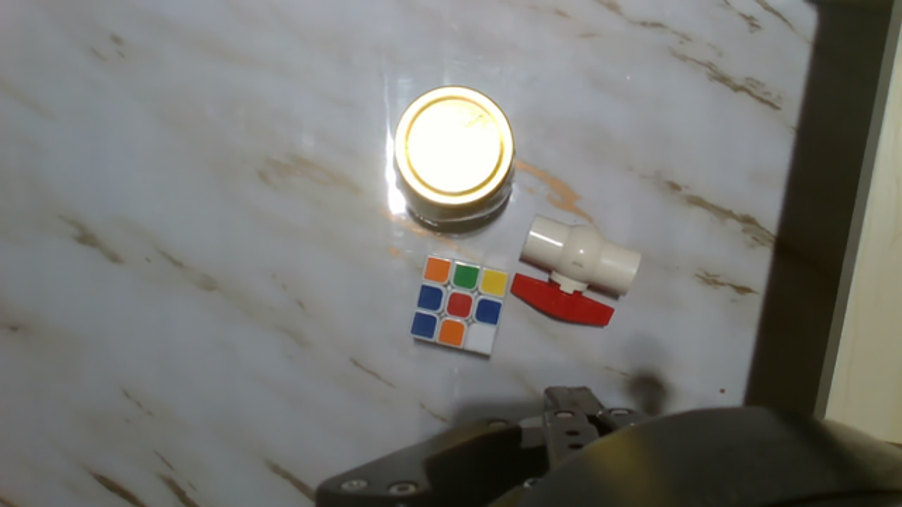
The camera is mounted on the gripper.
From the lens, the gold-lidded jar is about 37.4 cm away.
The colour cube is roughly 5.2 cm across.
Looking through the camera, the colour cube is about 40.5 cm away.
